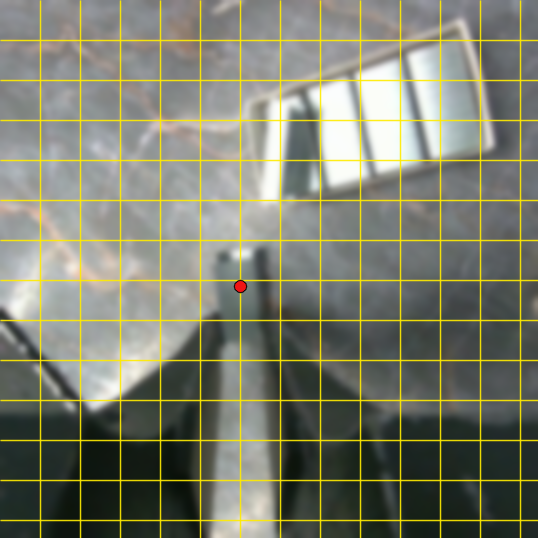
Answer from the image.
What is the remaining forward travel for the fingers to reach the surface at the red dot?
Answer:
Still 0.9 centimeters.
